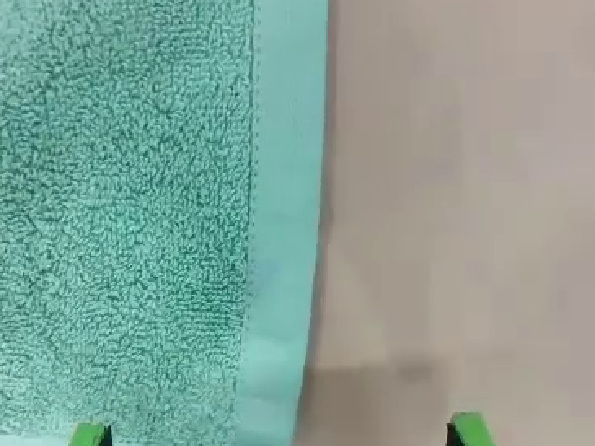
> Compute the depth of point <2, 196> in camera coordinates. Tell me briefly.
It's roughly 14.1 cm from the lens.
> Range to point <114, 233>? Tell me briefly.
Somewhere near 14.4 cm.
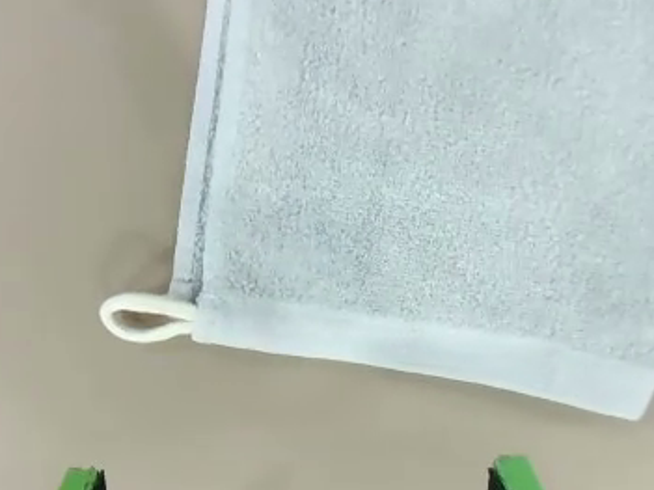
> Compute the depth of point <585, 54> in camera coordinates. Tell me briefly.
It's roughly 20.9 cm from the lens.
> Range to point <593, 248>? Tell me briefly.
Somewhere near 22.7 cm.
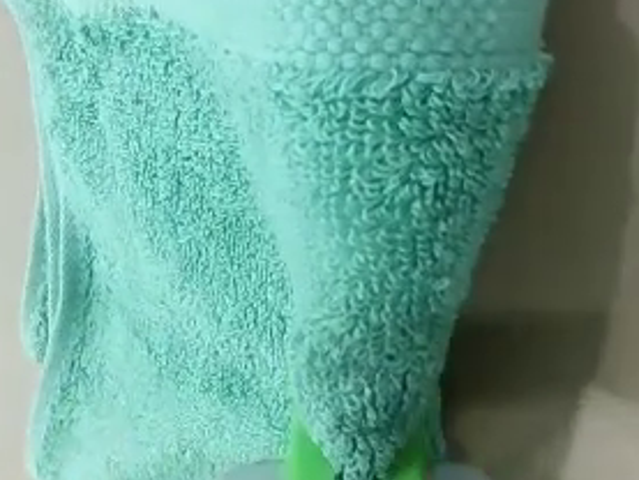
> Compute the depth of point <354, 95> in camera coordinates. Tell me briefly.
It's roughly 11.0 cm from the lens.
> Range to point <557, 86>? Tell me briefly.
Somewhere near 13.2 cm.
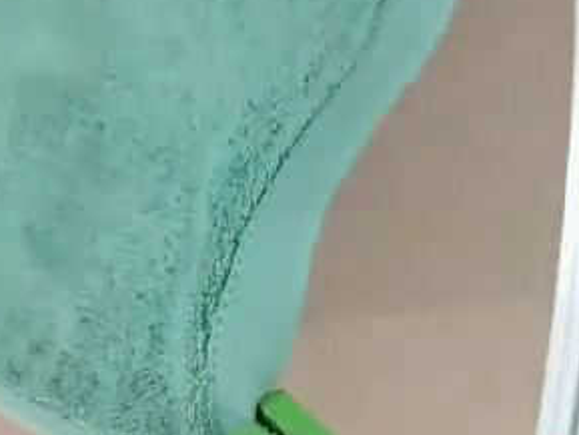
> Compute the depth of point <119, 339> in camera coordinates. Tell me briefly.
It's roughly 25.9 cm from the lens.
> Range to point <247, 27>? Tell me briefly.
Somewhere near 22.6 cm.
